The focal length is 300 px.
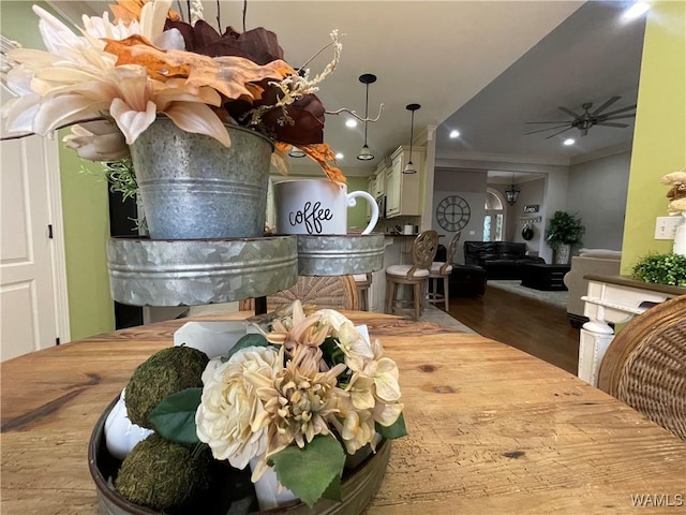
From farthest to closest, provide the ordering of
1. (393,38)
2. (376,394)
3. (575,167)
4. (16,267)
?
1. (575,167)
2. (393,38)
3. (16,267)
4. (376,394)

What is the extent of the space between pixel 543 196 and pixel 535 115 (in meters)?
3.78

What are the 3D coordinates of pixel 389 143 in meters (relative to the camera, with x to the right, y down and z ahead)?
(0.74, -1.82, 4.76)

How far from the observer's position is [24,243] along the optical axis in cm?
169

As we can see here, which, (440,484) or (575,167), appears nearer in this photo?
(440,484)

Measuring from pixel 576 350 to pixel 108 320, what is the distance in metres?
3.81

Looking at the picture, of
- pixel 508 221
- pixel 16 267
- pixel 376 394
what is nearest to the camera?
pixel 376 394

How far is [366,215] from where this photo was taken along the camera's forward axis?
6.79 m

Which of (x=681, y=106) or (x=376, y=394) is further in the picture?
(x=681, y=106)

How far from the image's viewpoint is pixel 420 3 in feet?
6.05

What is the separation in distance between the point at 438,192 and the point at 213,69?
25.6 feet

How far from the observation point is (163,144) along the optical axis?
29 cm

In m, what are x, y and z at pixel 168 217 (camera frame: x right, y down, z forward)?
(-0.18, -0.04, 0.31)

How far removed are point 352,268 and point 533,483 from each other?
33 centimetres

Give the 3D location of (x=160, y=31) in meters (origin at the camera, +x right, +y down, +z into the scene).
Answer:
(-0.18, -0.22, 0.29)

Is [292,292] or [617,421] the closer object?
[617,421]

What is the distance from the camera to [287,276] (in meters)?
0.32

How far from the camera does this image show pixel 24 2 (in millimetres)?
1590

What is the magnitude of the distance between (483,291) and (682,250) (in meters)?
3.76

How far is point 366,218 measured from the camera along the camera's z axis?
6820 millimetres

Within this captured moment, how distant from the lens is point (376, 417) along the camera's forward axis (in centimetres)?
27

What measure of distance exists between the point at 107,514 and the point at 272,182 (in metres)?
0.42

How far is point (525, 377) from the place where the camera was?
2.04 feet
